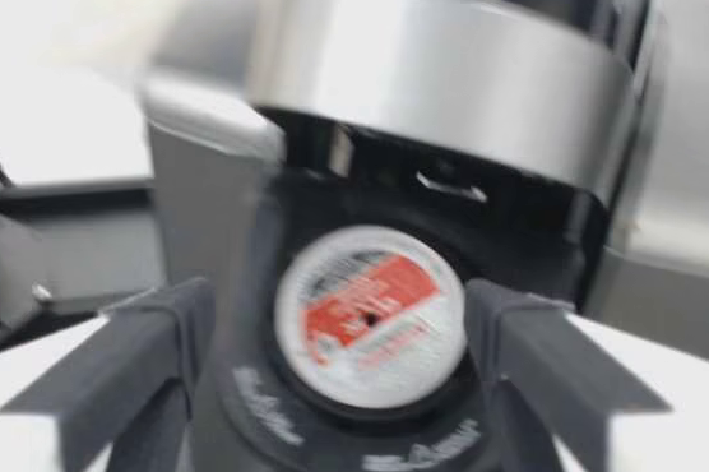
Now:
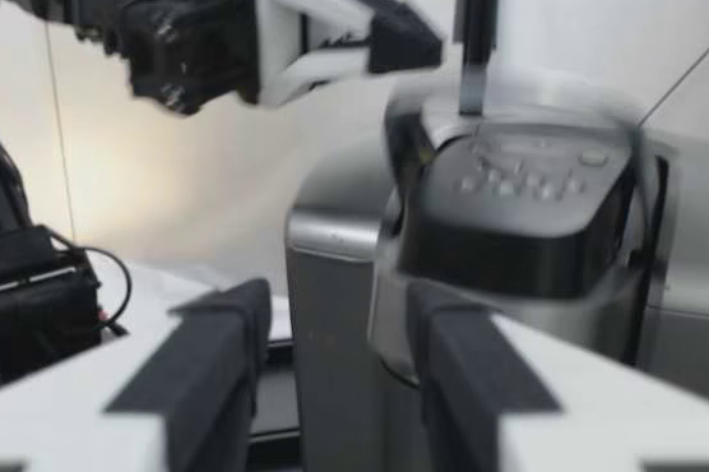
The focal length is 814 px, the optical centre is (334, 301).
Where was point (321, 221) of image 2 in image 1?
[189, 88]
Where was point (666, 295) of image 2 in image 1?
[634, 238]
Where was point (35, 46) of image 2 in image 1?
out of view
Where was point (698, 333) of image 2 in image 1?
[665, 287]
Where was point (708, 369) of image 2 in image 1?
[668, 327]
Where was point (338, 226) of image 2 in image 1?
[211, 98]
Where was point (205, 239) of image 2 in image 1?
[91, 37]
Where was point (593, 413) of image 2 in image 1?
on the gripper
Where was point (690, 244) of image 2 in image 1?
[674, 166]
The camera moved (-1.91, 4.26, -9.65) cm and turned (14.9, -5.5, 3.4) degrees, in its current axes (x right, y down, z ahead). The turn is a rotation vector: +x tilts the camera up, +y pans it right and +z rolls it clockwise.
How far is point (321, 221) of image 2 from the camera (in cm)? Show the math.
In image 1: (189, 88)
Lens distortion: small
Corrected for the turn = (189, 88) rotated by (-14.9, 5.5, -3.4) degrees = (266, 312)
Shift in y = 312 - 221 = 91 px
Pixels from centre = 312 - 301 = 11 px
Depth = (focal length · move down - pixels from centre · move ahead) / shift = (814 · 4.26 - 11 · (-9.65)) / 91 = (3467.64 - (-106.15)) / 91 = 3573.79 / 91 = 39.3 cm
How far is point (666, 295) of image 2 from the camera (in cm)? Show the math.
In image 1: (634, 238)
Lens distortion: small
Corrected for the turn = (634, 238) rotated by (-14.9, 5.5, -3.4) degrees = (733, 432)
Shift in y = 432 - 295 = 137 px
Pixels from centre = 432 - 301 = 131 px
Depth = (focal length · move down - pixels from centre · move ahead) / shift = (814 · 4.26 - 131 · (-9.65)) / 137 = (3467.64 - (-1264.15)) / 137 = 4731.79 / 137 = 34.5 cm
